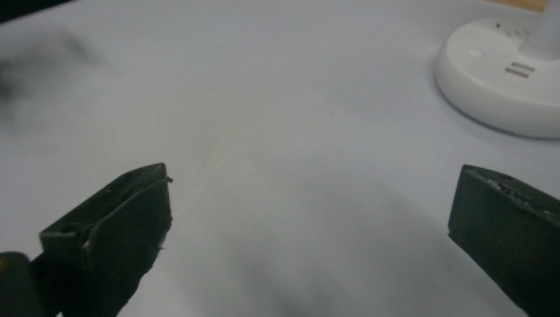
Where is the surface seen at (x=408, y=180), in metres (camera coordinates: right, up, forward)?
(0.080, -0.013, 0.175)

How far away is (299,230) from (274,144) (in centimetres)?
6.9

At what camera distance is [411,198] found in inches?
6.57

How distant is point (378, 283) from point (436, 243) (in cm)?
3.8

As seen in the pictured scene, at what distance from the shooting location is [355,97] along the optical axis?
0.23 m

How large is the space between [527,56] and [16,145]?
0.39 m

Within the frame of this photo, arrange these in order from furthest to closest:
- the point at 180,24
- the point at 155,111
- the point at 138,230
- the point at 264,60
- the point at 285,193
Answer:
the point at 180,24 → the point at 264,60 → the point at 155,111 → the point at 285,193 → the point at 138,230

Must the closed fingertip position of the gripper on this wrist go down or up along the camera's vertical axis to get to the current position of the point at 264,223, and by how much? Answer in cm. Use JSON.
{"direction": "down", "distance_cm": 2.9}

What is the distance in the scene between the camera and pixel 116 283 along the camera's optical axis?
6.3 cm

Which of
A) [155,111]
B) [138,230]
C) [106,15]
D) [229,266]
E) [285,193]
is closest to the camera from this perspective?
[138,230]

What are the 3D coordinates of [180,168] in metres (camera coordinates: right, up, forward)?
(-0.069, -0.006, 0.201)

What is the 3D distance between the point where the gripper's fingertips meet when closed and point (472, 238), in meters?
0.06

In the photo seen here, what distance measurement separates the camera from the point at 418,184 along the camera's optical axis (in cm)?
17.3

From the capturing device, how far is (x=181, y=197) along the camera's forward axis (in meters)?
0.19

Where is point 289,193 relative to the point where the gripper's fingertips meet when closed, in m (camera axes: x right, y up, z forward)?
(-0.002, -0.013, 0.066)

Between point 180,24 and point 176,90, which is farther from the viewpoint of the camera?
point 180,24

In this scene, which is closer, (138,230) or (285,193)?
(138,230)

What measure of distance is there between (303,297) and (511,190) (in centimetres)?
10.2

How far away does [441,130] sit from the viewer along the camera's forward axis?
0.20 meters

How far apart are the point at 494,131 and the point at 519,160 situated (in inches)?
1.01

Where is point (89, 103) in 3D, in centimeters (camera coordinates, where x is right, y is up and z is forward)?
(-17.6, 5.2, 26.4)

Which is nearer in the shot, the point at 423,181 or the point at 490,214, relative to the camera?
the point at 490,214

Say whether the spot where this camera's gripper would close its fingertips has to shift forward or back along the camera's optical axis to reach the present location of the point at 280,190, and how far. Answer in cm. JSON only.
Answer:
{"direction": "forward", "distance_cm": 6.8}

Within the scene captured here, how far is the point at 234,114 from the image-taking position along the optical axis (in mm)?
232

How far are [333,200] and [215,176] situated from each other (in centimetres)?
7.9

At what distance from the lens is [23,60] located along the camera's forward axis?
33.2 centimetres

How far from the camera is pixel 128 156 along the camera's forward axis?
0.704ft
